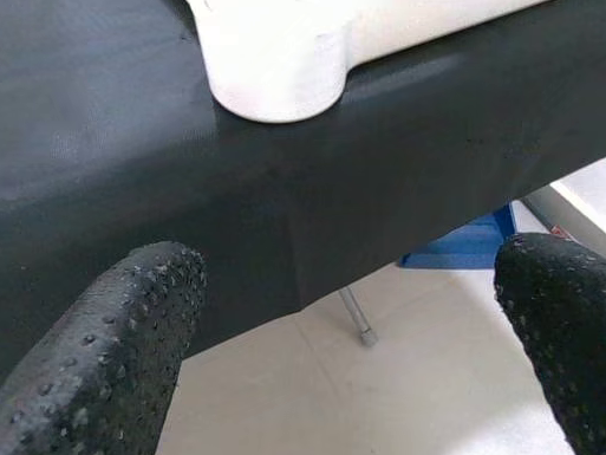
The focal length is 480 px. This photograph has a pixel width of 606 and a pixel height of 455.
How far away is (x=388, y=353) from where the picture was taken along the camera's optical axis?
0.89m

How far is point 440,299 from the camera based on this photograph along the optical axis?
965 mm

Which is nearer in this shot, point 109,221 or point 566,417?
point 566,417

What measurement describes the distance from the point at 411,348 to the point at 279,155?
29.70 inches

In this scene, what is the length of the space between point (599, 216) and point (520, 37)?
0.92 m

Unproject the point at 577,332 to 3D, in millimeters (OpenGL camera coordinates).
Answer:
(43, -16, -73)

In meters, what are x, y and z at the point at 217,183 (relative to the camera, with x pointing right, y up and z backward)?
(-0.037, 0.019, -0.210)

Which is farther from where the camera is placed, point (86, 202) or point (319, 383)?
point (319, 383)

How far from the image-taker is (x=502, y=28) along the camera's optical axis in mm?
256

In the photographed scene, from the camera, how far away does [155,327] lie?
75mm

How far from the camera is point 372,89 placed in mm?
228

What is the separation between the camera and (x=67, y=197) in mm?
188

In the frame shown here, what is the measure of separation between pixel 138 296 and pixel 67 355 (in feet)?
0.05

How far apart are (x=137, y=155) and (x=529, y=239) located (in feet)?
0.52

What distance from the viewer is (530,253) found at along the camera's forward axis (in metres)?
0.09

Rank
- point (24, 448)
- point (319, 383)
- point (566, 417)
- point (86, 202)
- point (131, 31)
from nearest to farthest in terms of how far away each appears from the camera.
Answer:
point (24, 448)
point (566, 417)
point (86, 202)
point (131, 31)
point (319, 383)

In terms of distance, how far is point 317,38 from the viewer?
0.597 ft

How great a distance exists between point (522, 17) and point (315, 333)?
734 millimetres

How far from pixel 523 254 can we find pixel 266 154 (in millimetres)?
141

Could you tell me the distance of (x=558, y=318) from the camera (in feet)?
0.26

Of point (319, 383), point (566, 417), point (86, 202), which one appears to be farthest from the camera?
point (319, 383)

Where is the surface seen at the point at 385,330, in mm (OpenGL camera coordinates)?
(159, -197, -919)

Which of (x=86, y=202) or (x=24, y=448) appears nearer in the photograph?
(x=24, y=448)
